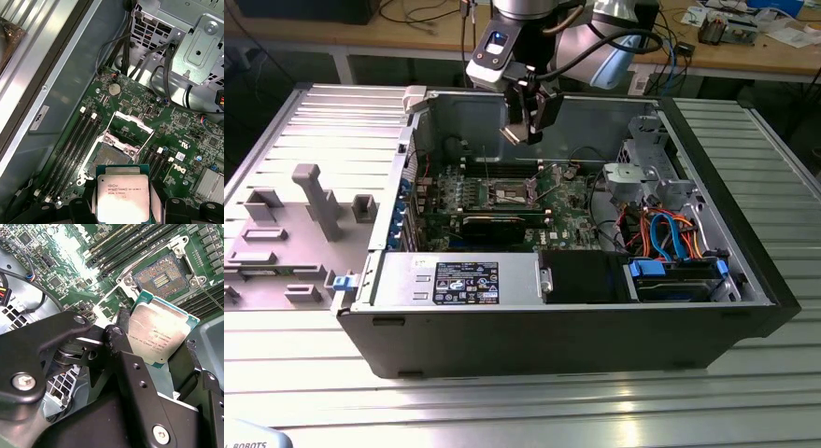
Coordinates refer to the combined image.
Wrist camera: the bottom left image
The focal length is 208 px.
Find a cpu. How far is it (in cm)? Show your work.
Pixel: (161, 338)
Edges: (129, 317), (180, 344)
Span in pixels = sqrt((180 - 129)^2 + (344 - 317)^2) = 58 px
True span: about 4.2 cm
Depth = focal length * true span / span in pixels = 208 * 4.2 / 58 = 15.1 cm
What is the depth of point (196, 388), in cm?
11.6
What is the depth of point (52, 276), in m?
0.27
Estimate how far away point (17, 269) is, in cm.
28.0
